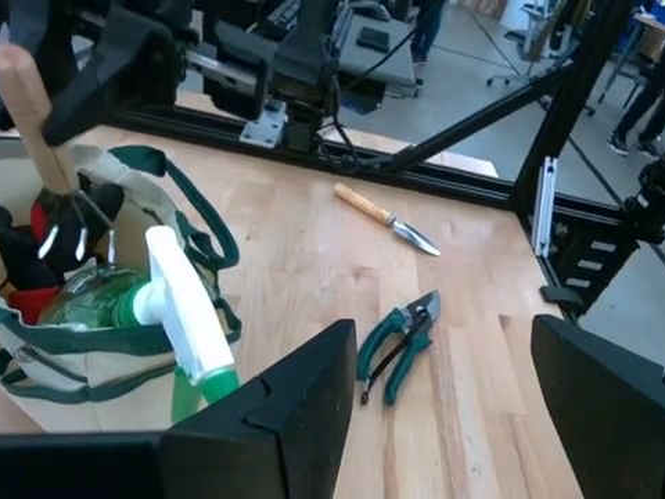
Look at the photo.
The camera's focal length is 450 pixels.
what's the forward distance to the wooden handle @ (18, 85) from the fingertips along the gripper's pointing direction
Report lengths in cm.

about 11.7 centimeters

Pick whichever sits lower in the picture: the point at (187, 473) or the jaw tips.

the point at (187, 473)

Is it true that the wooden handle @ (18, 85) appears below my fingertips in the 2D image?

no

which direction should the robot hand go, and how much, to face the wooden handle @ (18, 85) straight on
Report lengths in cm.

18.2 centimeters left, 5.9 centimeters up

